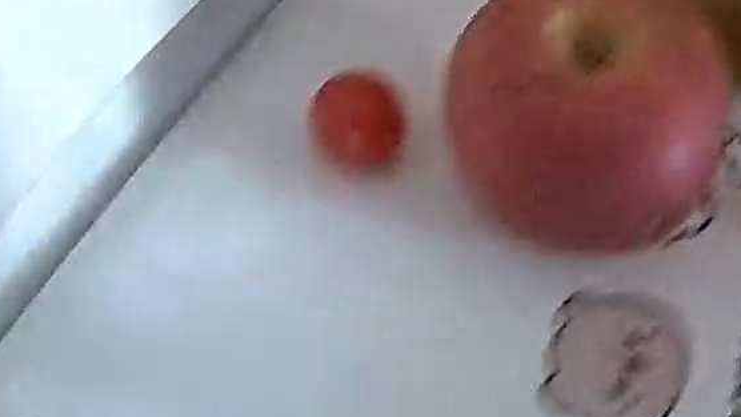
A gripper closing on the small round fruit at pixel column 359, row 123 needs an opening of about 2.4 cm.
For the red apple at pixel column 588, row 81 versus the small round fruit at pixel column 359, row 123, the deeper object is the small round fruit.
